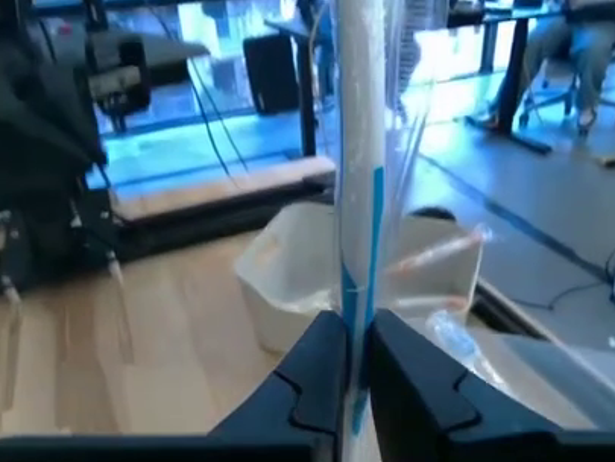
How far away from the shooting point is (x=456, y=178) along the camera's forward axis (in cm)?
275.5

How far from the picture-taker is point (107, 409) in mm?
390

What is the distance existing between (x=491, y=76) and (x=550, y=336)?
399.2 centimetres

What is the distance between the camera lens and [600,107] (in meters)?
3.46

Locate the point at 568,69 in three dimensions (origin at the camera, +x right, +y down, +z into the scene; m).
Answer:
(1.683, -1.040, 3.152)

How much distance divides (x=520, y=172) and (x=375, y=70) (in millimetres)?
2942

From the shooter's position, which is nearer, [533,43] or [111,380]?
[111,380]

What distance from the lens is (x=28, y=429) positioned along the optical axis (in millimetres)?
376

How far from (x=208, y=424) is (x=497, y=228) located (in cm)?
211.0

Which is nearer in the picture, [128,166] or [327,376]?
[327,376]

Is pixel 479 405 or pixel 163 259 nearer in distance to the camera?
pixel 479 405

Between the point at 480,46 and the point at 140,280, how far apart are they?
414.9 centimetres

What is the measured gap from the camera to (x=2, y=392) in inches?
16.12

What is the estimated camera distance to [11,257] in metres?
0.54

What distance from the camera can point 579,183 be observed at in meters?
2.59

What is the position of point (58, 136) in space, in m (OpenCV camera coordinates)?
(-0.145, -0.055, 0.288)

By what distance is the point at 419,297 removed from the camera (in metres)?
0.44
